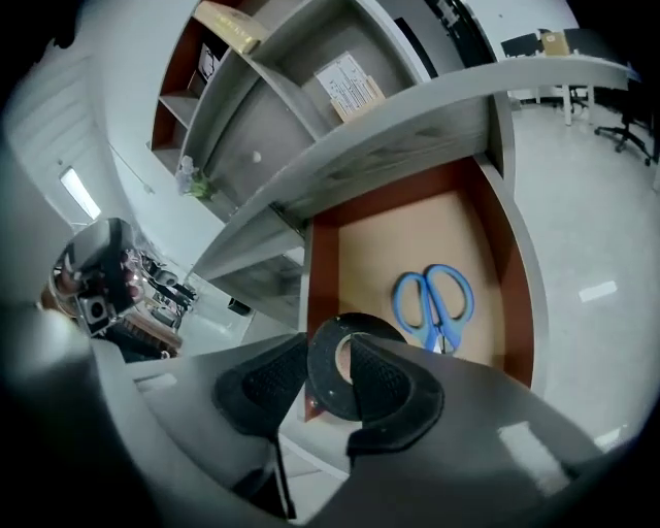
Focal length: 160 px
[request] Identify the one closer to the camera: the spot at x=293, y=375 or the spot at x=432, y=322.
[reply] The spot at x=293, y=375.
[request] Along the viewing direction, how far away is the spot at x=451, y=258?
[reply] 4.9 inches.
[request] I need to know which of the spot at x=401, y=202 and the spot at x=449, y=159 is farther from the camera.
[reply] The spot at x=401, y=202.
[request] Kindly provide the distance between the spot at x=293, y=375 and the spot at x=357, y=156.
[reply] 6.1 inches.
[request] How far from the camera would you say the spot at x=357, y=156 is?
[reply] 4.0 inches.
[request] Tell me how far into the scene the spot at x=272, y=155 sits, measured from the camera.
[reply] 19.9 inches.
